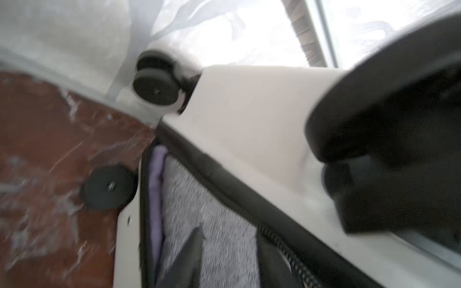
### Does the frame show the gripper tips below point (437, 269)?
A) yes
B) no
B

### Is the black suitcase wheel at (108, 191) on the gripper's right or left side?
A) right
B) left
B

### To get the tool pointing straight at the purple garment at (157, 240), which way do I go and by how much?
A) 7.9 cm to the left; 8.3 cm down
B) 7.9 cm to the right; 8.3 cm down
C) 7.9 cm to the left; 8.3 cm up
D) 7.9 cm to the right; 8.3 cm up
A

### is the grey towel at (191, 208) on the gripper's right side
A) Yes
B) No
B

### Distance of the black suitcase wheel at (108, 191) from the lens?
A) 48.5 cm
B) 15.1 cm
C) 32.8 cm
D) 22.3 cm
D

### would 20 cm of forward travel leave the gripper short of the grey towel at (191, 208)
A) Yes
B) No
B

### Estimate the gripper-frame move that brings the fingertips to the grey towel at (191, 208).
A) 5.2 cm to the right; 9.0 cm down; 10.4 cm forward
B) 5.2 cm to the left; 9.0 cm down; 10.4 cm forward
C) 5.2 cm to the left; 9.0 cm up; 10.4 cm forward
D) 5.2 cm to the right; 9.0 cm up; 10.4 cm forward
B

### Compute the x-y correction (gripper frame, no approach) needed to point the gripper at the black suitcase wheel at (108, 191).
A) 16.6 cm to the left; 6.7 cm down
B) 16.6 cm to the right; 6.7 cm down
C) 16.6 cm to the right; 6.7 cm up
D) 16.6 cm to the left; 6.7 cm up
A

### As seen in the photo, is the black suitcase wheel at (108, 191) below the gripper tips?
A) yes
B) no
B

